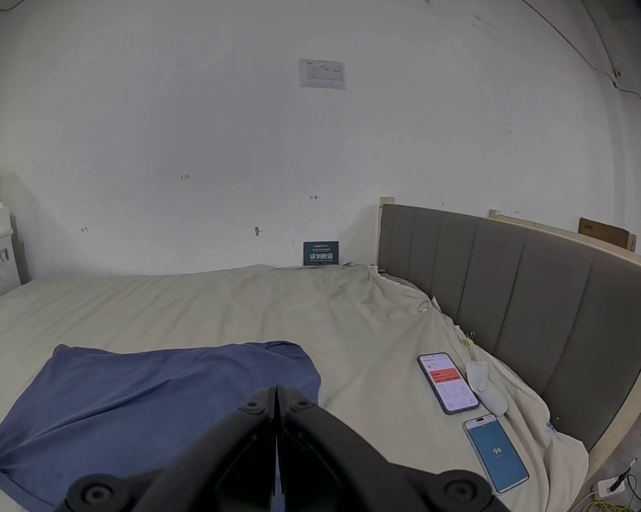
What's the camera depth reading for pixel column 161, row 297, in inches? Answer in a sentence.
The estimated depth of pixel column 161, row 297 from the camera is 31 inches.
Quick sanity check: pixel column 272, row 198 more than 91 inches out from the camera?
nope
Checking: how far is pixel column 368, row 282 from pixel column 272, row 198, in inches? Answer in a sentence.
Going straight from pixel column 368, row 282 to pixel column 272, row 198 covers 23 inches.
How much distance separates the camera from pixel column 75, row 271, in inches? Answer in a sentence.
Pixel column 75, row 271 has a depth from the camera of 39 inches.
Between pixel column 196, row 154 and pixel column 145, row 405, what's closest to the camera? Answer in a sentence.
When pixel column 196, row 154 and pixel column 145, row 405 are compared by distance to the camera, the closer is pixel column 145, row 405.
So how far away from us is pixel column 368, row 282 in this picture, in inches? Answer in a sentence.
From the viewpoint of this photo, pixel column 368, row 282 is 38 inches away.
